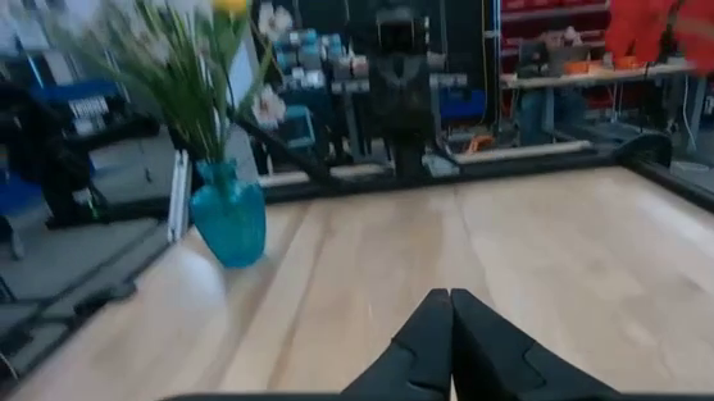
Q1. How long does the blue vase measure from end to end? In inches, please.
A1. It comes to about 5.1 inches.

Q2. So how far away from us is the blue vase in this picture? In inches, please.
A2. Looks like 18.8 inches.

